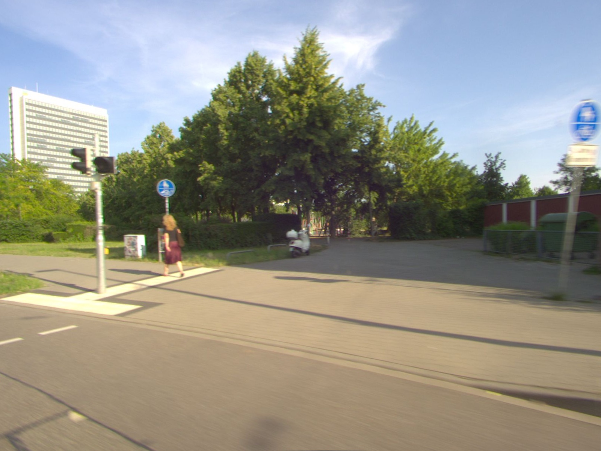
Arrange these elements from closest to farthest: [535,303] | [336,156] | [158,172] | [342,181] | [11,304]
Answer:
[535,303] < [11,304] < [336,156] < [342,181] < [158,172]

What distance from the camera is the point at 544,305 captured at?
18.1ft

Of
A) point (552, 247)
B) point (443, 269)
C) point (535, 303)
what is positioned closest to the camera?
point (535, 303)

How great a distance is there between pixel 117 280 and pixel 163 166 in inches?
1547

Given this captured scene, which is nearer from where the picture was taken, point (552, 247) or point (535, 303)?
point (535, 303)

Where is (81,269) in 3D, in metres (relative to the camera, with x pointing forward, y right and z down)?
(12.53, -7.14, 1.38)

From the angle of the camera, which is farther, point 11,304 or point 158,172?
point 158,172

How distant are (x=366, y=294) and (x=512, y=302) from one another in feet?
8.16

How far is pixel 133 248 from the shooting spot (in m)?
14.9

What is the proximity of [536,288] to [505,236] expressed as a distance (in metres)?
7.01

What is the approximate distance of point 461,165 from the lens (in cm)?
3034

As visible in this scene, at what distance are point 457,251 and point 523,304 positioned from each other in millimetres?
10272

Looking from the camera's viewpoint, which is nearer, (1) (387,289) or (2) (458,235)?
(1) (387,289)

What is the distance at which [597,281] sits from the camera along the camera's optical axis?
757 cm

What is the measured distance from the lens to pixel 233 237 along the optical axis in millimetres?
21075

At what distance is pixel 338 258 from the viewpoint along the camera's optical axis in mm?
15190

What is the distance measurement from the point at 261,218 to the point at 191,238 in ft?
15.8

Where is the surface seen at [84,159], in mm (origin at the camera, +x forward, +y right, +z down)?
(8388, -4685, -1371)

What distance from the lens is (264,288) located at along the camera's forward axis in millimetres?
8057

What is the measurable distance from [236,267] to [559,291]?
8595mm

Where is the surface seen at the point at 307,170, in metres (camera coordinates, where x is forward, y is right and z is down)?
(20.51, 0.40, -2.95)

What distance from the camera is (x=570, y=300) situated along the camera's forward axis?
18.8 feet

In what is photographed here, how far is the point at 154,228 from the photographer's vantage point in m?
18.6
